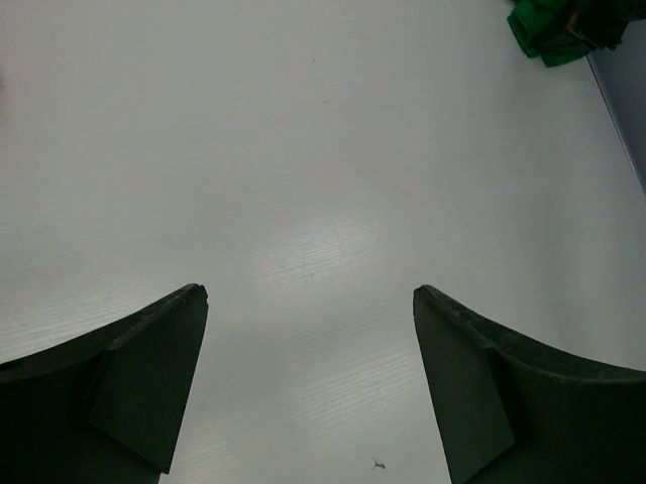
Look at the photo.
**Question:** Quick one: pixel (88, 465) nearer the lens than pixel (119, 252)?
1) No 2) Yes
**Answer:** 2)

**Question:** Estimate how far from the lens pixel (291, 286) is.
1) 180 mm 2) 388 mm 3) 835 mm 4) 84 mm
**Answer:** 2)

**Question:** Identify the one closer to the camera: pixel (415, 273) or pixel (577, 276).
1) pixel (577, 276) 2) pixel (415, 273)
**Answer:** 2)

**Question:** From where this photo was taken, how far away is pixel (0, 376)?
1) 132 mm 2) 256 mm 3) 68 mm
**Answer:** 3)

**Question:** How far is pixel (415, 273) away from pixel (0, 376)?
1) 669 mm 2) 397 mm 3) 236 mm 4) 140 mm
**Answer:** 2)

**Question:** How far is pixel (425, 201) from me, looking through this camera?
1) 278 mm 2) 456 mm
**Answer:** 2)

